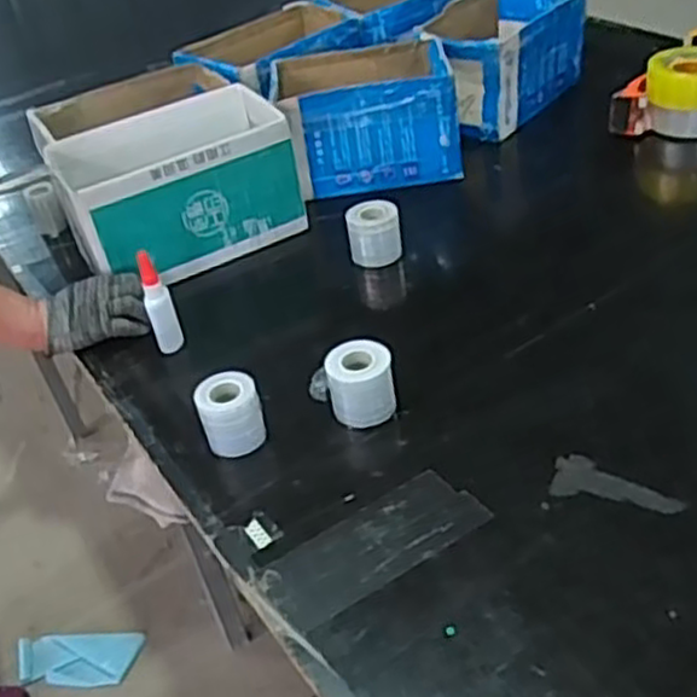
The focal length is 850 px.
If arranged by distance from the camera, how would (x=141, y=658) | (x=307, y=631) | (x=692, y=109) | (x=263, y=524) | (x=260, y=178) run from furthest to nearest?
(x=141, y=658)
(x=692, y=109)
(x=260, y=178)
(x=263, y=524)
(x=307, y=631)

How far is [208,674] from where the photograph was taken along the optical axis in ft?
5.26

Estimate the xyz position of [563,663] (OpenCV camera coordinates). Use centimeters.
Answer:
(16.6, 24.3, 64.3)

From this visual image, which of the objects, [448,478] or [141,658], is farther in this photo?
[141,658]

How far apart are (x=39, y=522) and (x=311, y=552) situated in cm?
146.5

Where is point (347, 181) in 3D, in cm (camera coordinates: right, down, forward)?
(-0.2, -24.4, 126.0)

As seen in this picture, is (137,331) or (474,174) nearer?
(137,331)

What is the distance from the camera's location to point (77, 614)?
177.9 centimetres

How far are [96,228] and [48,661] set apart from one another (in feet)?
3.40

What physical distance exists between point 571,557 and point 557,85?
3.211ft

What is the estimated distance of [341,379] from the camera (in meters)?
0.86

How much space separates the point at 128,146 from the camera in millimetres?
1202

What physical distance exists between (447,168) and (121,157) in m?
0.47

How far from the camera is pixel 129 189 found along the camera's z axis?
105.8cm

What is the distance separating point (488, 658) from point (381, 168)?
0.79 metres

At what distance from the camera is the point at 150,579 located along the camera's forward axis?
5.970 ft

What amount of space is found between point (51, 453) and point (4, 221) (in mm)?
1049

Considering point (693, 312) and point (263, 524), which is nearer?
point (263, 524)

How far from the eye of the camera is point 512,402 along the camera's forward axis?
2.882ft

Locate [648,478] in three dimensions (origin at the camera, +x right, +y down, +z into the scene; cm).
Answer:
(27.7, 12.0, 77.7)

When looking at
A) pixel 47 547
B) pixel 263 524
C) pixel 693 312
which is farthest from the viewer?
pixel 47 547

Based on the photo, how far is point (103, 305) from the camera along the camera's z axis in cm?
104.1

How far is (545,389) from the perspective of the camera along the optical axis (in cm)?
88.6
